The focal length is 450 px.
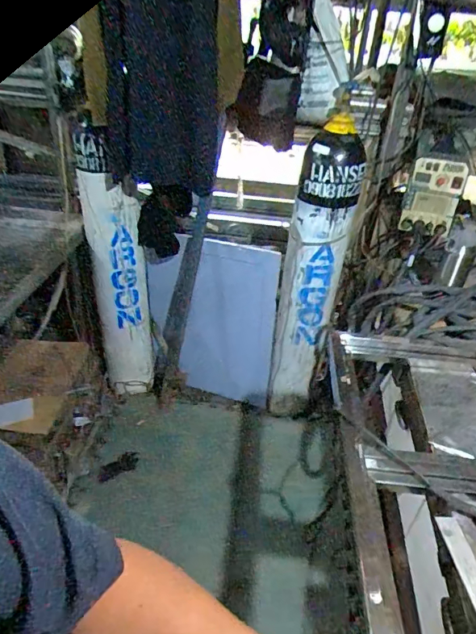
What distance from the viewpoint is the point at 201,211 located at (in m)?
2.185

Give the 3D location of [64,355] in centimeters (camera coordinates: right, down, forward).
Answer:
(-78.1, 17.2, 203.9)

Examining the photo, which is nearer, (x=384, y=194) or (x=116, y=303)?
(x=384, y=194)

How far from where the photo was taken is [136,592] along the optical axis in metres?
0.338

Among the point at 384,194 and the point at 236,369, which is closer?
the point at 384,194

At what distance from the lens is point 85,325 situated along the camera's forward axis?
2.025 meters

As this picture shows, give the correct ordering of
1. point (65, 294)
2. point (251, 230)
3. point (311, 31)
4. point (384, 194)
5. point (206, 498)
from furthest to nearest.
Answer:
point (251, 230) > point (65, 294) > point (206, 498) > point (384, 194) > point (311, 31)

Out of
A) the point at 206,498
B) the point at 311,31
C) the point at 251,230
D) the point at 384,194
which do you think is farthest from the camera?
the point at 251,230

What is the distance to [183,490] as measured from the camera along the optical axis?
1.797 meters

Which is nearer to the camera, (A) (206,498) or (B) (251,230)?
(A) (206,498)

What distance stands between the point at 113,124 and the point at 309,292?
0.876m

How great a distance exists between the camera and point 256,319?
6.152ft

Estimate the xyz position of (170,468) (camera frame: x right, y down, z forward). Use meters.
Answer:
(-0.278, 0.625, 1.875)

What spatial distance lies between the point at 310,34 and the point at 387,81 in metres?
0.492

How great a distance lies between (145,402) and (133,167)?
995mm

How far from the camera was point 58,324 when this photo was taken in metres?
2.181

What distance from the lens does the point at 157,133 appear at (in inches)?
57.91

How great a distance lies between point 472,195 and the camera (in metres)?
2.239

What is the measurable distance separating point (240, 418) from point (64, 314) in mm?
920

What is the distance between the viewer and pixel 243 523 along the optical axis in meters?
1.643

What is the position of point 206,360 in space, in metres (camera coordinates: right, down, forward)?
(-0.137, 0.194, 2.006)

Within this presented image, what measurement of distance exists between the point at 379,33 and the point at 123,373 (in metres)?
1.918

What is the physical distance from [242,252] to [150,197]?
0.416m
